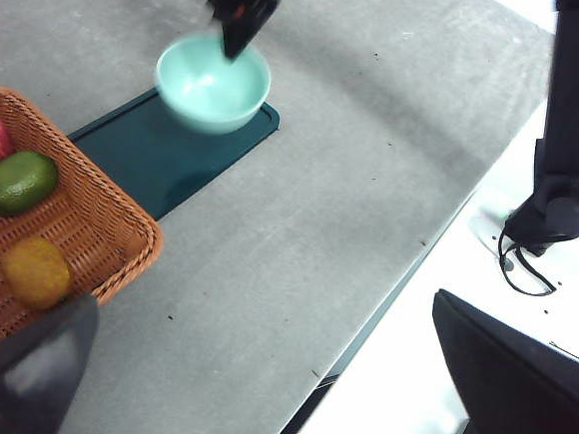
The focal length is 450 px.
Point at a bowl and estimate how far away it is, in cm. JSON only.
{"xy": [211, 85], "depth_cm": 59.6}
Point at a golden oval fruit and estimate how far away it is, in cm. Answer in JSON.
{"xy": [38, 272], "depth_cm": 41.6}
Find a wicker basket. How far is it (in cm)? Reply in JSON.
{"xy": [91, 223], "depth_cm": 49.9}
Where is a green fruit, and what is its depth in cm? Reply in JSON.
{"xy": [17, 182], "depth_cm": 46.1}
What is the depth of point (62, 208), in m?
0.506
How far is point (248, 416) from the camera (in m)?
0.430
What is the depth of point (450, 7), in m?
0.890
